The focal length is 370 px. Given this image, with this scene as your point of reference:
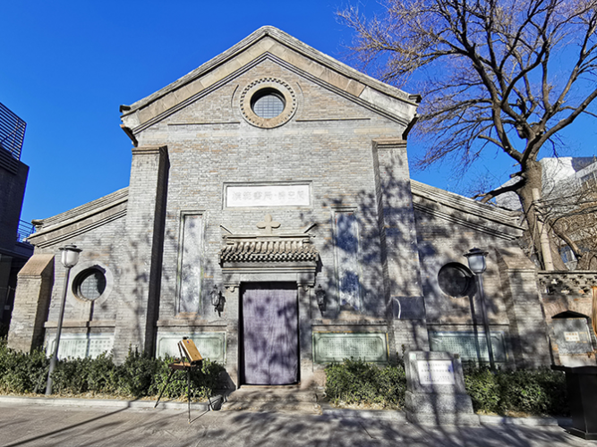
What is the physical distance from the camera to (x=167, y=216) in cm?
1095

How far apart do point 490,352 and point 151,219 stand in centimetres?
977

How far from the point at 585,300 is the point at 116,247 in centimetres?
1384

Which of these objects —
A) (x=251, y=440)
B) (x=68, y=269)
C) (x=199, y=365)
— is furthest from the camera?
(x=68, y=269)

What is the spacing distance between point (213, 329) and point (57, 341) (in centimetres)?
372

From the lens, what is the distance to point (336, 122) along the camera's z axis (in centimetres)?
1157

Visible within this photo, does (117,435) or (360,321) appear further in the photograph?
(360,321)

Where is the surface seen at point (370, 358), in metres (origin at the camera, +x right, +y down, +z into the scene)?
(1.89, 3.56, 9.76)

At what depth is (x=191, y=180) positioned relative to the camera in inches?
441

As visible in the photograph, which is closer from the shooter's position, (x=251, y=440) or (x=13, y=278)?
(x=251, y=440)

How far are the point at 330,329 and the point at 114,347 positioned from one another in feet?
18.7

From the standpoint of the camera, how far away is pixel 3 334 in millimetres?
14047

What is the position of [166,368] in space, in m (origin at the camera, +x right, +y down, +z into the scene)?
(-3.06, 3.38, 8.58)

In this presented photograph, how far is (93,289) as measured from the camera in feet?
36.0

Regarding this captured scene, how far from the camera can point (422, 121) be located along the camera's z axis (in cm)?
1925

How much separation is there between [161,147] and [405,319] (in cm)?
854

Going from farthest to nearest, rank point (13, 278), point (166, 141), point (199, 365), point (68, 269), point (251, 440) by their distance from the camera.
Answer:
point (13, 278)
point (166, 141)
point (68, 269)
point (199, 365)
point (251, 440)

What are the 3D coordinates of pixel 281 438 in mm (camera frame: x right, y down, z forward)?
(-295, 3725, 6384)

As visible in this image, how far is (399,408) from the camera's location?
798 cm

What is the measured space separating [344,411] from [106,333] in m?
6.90

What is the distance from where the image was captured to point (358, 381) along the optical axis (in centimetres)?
827

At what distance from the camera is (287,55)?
1212cm
